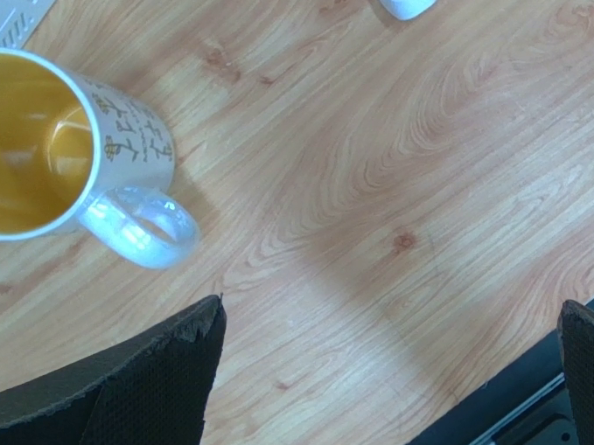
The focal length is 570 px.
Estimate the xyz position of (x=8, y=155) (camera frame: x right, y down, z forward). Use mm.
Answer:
(-158, -37, 349)

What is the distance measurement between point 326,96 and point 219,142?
78mm

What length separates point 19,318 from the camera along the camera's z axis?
41.3 cm

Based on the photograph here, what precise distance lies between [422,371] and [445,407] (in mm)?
31

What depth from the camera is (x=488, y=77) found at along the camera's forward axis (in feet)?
1.220

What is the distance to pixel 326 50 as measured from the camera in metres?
0.382

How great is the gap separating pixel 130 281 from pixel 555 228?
0.960ft

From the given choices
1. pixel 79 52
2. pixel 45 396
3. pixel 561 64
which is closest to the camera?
pixel 45 396

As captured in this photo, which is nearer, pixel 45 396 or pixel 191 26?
pixel 45 396

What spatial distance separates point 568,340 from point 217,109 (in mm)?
303

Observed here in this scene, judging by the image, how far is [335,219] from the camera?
388mm

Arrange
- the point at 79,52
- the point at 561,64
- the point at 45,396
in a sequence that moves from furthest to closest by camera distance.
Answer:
the point at 79,52, the point at 561,64, the point at 45,396

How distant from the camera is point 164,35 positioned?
0.393 metres

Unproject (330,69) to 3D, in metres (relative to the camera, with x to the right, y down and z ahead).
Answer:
(0.024, -0.102, 0.383)

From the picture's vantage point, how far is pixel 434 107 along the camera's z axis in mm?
377

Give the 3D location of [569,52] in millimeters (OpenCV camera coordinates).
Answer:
(185, -116, 365)

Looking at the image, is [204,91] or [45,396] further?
[204,91]

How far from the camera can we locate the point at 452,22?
1.222 ft

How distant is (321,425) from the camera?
0.397m

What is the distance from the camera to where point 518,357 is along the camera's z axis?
0.380m

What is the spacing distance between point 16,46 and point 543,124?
34.7 centimetres
